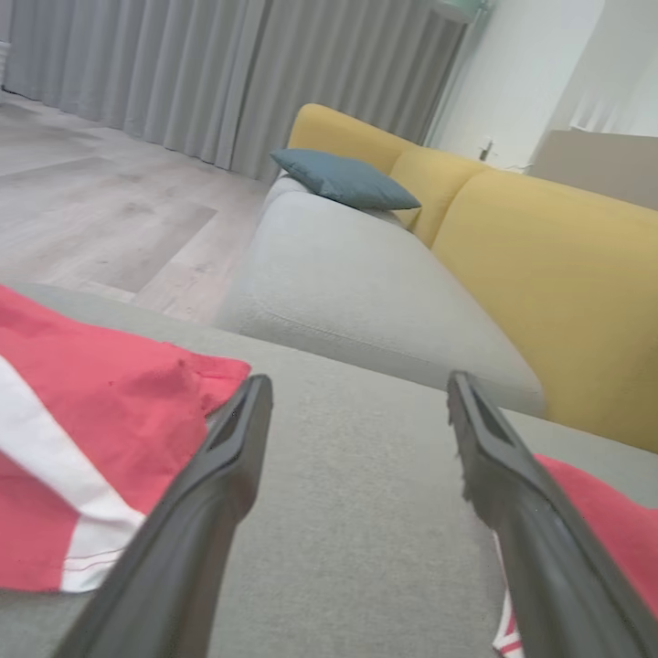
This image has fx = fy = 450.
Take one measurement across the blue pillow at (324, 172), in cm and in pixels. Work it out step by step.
Physical span ≈ 65.1 cm
Opposite edges: (270, 154), (420, 206)
Span in the image = √((420 - 270)² + (206 - 154)²) = 159 px
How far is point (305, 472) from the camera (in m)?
0.30
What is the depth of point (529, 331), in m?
0.94
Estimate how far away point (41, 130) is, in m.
2.47
